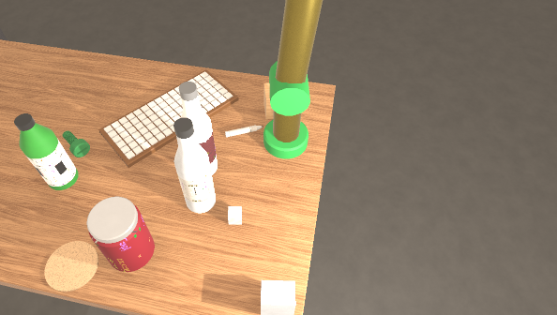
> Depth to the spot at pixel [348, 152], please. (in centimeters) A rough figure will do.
173
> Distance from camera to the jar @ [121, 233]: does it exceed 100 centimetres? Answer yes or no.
no
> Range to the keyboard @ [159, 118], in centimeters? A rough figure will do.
93
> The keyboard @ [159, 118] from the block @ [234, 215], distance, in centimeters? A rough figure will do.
31
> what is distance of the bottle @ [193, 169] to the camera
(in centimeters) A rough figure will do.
70
